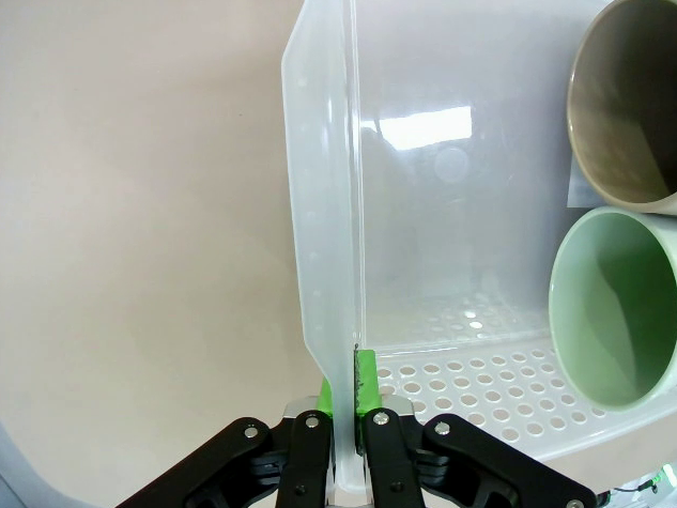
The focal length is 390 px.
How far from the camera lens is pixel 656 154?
0.166 m

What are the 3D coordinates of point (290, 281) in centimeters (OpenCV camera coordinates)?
(-2.6, 1.5, 20.4)

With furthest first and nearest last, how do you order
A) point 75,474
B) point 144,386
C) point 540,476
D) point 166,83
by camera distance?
1. point 75,474
2. point 144,386
3. point 166,83
4. point 540,476

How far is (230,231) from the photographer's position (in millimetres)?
195

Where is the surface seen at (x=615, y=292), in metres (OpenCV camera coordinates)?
(0.153, 0.021, 0.175)

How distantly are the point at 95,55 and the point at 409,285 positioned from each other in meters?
0.216

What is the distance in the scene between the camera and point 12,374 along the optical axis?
0.828ft

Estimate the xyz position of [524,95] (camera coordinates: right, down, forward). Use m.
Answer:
(0.099, -0.084, 0.178)

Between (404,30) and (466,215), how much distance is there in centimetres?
10.0

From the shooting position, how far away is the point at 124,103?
0.172 meters

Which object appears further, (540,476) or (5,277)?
(5,277)

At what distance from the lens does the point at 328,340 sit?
0.106 metres

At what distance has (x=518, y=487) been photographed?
6.9 cm

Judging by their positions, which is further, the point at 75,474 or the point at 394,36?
the point at 75,474

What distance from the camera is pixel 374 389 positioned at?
11.5 cm

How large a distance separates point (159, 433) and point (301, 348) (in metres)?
0.148

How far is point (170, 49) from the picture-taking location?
161 millimetres

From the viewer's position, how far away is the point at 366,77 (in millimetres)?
174

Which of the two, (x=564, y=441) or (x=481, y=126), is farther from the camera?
(x=481, y=126)

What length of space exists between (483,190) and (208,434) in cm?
24.6

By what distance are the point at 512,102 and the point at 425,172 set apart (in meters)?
0.063

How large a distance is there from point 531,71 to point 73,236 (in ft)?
0.924

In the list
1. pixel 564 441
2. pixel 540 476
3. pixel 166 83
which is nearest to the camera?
pixel 540 476
